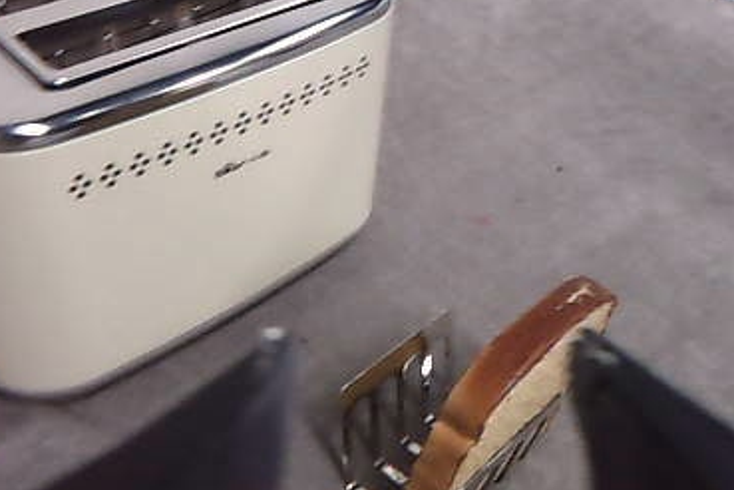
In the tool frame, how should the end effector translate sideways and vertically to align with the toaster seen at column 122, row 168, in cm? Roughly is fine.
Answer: left: 13, then down: 6
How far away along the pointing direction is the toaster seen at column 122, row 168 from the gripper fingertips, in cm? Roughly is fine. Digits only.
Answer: 25
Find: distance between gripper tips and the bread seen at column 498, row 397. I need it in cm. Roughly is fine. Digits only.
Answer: 22
